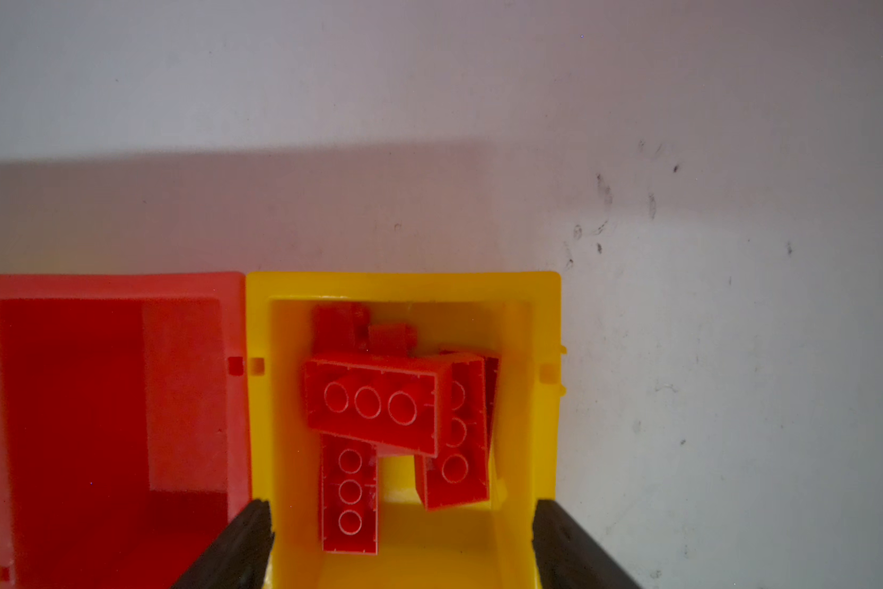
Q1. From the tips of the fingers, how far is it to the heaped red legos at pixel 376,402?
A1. 5.8 cm.

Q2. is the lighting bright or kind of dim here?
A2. kind of dim

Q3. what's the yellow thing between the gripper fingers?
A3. an open bin

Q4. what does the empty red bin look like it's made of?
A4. it looks like it's made of plastic.

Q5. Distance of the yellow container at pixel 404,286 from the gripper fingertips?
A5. 7.3 cm.

